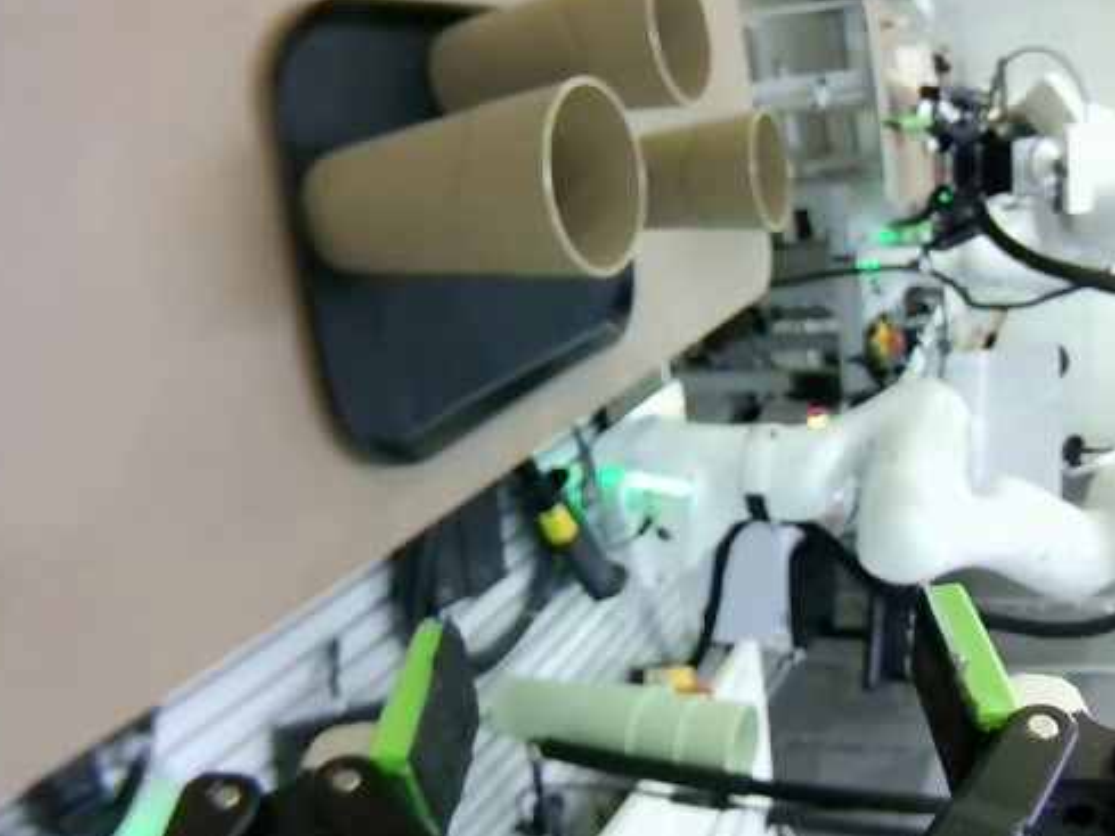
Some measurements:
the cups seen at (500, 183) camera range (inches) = 12.9
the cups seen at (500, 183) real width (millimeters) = 75
